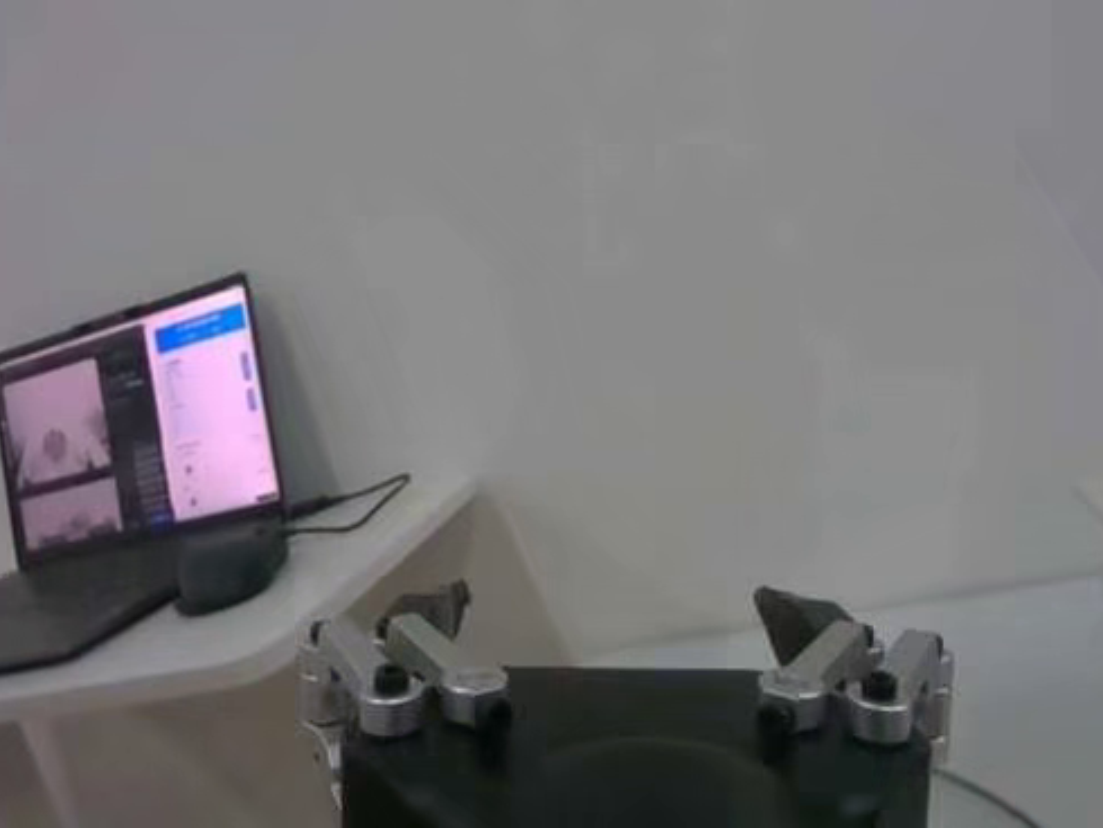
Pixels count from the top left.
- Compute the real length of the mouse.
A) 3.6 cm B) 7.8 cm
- B)
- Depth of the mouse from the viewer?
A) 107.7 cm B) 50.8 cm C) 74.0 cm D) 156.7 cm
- B)
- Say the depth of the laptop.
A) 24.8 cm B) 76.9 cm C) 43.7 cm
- B)
